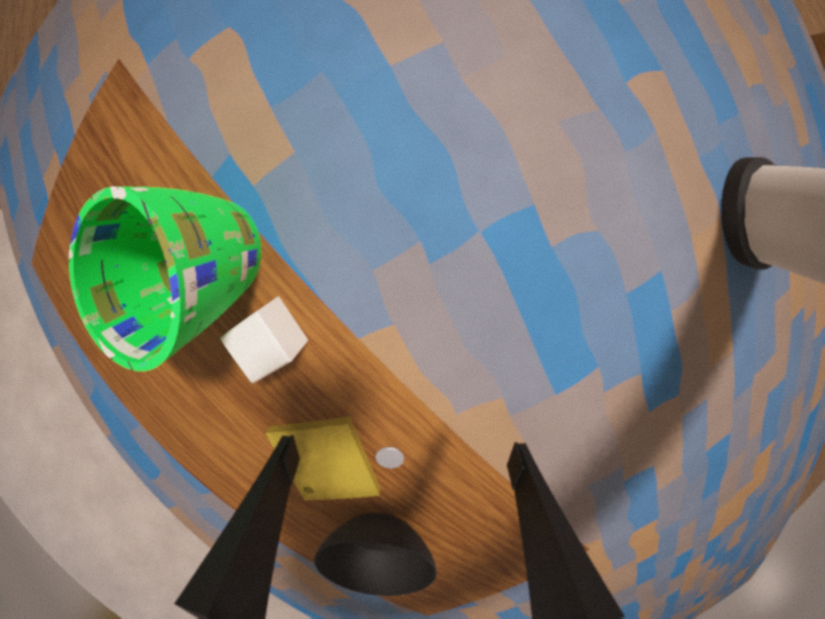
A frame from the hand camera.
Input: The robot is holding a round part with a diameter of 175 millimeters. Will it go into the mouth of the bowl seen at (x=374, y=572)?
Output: no
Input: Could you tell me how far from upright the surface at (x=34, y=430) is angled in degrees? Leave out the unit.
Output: 0
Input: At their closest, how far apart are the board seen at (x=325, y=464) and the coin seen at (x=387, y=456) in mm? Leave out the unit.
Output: 7
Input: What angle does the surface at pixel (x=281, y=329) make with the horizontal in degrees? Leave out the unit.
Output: 90
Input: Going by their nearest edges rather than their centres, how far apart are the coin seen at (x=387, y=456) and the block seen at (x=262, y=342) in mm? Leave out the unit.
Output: 97
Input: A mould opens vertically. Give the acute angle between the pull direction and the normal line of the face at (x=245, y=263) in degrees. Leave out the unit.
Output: 82
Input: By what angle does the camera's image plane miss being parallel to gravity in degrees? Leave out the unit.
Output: 72
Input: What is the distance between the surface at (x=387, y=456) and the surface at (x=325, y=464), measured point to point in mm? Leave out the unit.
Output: 47
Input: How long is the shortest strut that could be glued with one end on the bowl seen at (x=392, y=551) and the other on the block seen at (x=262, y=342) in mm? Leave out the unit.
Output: 141
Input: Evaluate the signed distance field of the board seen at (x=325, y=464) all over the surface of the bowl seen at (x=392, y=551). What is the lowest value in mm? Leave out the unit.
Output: 22
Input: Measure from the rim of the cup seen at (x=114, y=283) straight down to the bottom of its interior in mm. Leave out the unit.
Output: 87
